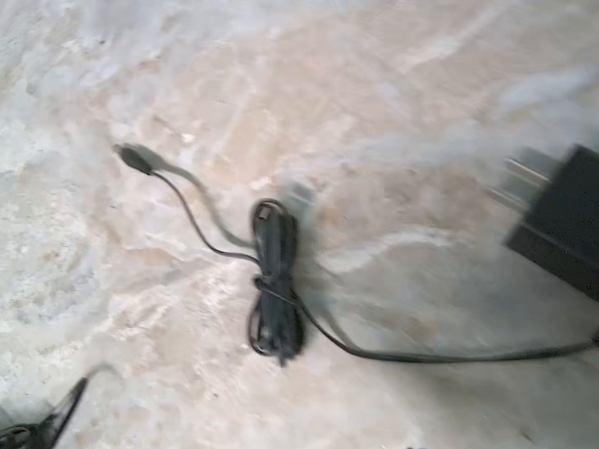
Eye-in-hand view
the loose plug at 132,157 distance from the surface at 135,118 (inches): 1.1
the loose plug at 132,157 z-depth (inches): 8.6
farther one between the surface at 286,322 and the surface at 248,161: surface at 248,161
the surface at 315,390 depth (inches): 6.4
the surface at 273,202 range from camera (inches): 6.9
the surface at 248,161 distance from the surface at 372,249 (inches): 3.0
